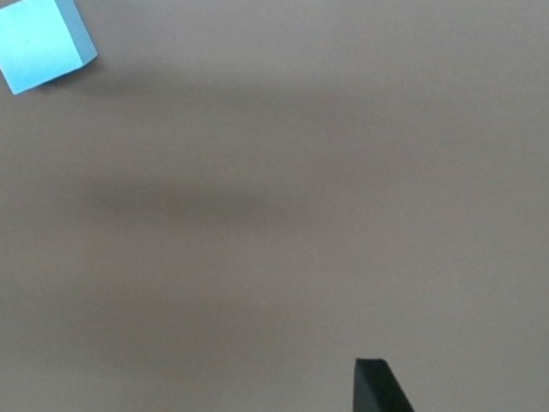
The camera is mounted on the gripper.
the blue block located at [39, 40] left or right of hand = Left.
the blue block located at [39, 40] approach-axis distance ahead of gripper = 30.7 centimetres.
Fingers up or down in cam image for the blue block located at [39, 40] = Up.
